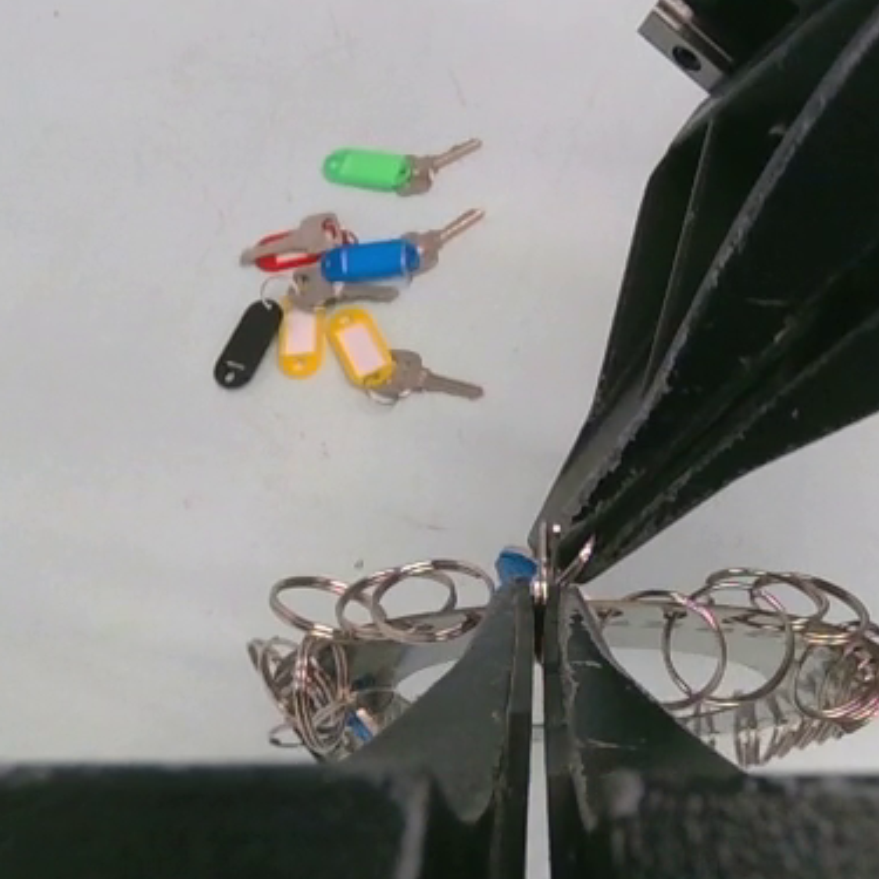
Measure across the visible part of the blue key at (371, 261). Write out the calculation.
Actual size ~ 4.8 cm
Opposite edges: (322, 267), (420, 256)
Size in the image = sqrt((420 - 322)**2 + (267 - 256)**2) = 99 px
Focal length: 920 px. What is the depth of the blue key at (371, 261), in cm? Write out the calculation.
Distance = focal length * actual size / size in the image = 920 * 4.8 / 99 = 44.6 cm
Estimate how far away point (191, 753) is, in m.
0.368
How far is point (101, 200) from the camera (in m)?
0.484
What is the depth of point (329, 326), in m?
0.443
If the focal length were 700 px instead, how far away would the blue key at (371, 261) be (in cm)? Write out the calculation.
Distance = focal length * actual size / size in the image = 700 * 4.8 / 99 = 33.9 cm
